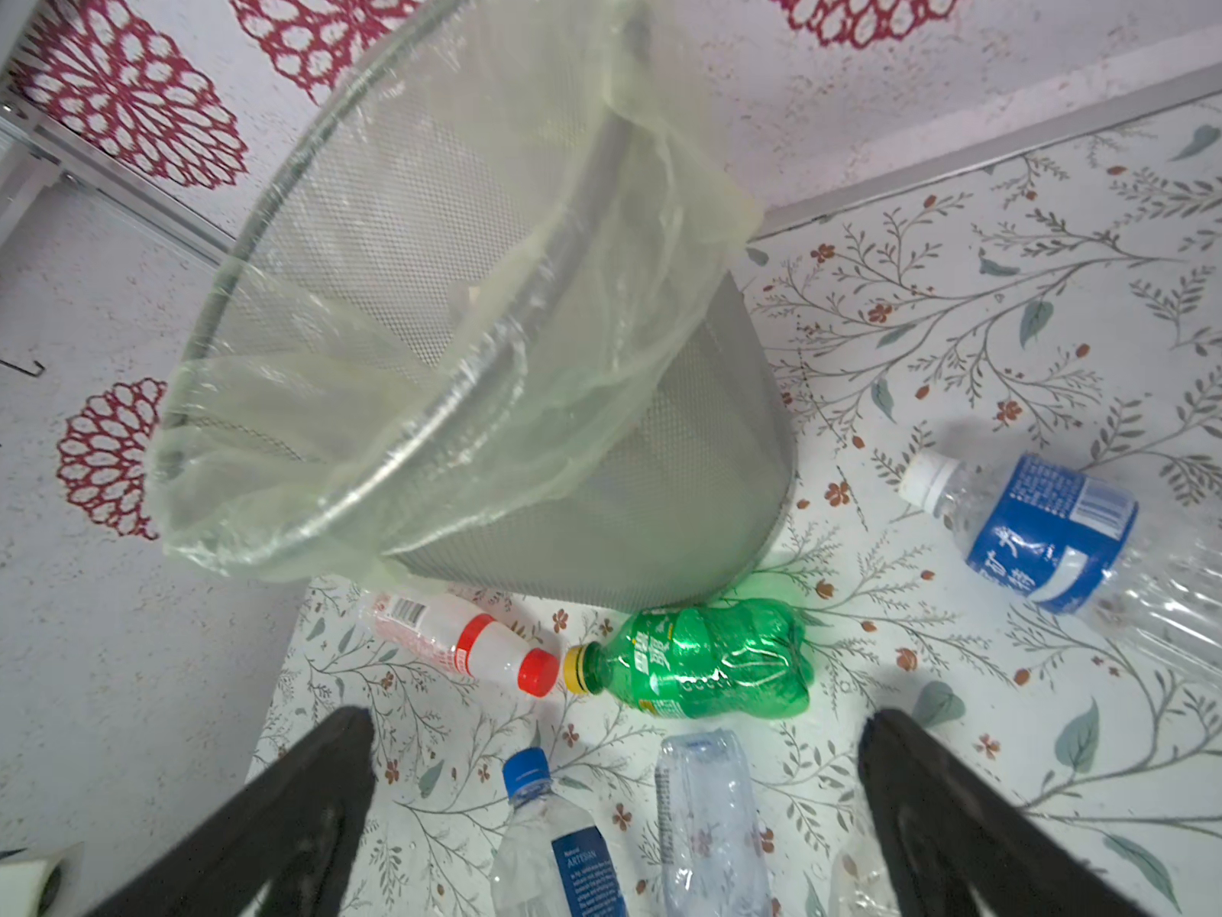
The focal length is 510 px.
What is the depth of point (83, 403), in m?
0.535
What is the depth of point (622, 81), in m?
0.138
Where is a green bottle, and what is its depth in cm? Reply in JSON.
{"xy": [690, 663], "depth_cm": 30.2}
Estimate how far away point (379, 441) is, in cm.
13.3
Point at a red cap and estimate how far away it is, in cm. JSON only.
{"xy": [542, 666], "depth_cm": 39.6}
